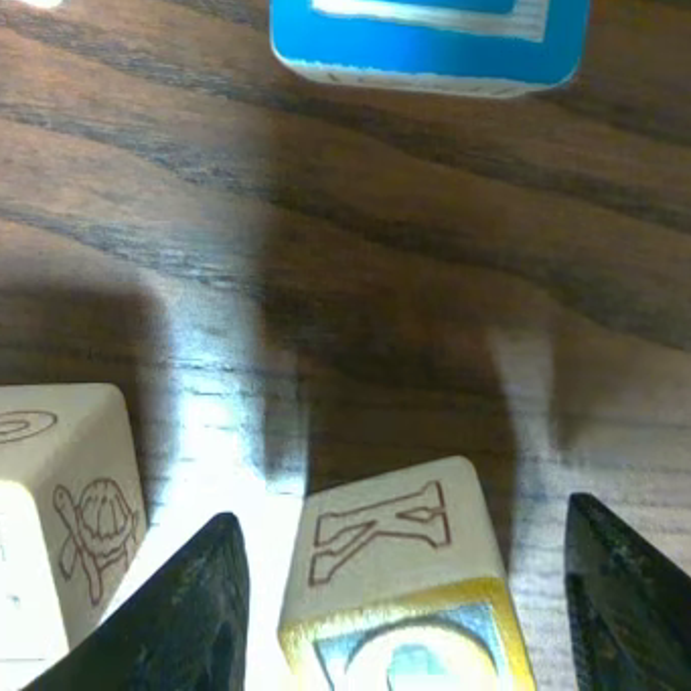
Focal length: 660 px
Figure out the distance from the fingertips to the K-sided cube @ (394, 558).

about 11 mm

